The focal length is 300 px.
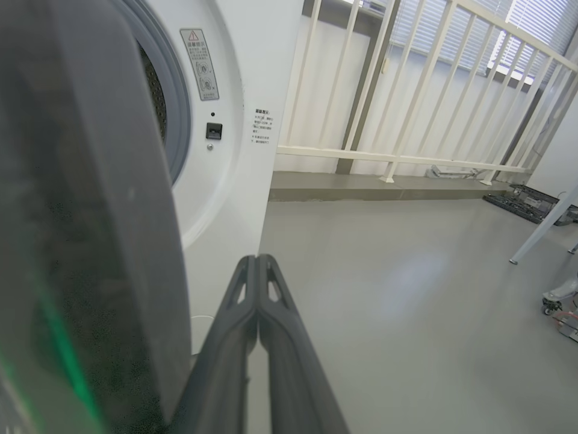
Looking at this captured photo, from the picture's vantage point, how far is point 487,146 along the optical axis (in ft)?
6.77

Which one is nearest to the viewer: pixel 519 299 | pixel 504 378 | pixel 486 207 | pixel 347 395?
pixel 347 395

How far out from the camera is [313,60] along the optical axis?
130.0 cm

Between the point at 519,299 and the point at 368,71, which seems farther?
the point at 368,71

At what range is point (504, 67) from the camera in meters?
1.78

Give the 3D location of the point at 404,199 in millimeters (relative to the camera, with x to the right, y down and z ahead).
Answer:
(649, -95, 1743)

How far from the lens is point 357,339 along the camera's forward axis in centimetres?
73.3

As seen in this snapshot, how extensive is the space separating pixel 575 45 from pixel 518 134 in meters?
0.81

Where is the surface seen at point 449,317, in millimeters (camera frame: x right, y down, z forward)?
(456, 289, 887)

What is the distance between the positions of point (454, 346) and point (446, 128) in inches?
54.99

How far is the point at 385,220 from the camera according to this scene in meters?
1.44

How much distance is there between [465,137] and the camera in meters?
1.89

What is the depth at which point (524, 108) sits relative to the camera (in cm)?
202.7

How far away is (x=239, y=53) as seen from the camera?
1.132 feet

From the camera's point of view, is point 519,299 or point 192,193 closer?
point 192,193

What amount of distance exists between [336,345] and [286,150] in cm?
95.4

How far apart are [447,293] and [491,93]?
1.46 meters

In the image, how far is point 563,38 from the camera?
2.11 metres

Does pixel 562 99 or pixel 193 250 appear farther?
pixel 562 99

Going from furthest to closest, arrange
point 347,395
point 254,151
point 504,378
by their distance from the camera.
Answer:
1. point 504,378
2. point 347,395
3. point 254,151

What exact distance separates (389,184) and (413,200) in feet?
0.60

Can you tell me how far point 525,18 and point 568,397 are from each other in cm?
217.1

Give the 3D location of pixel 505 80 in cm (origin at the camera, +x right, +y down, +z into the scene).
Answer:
(128.1, -80.9, 180.5)
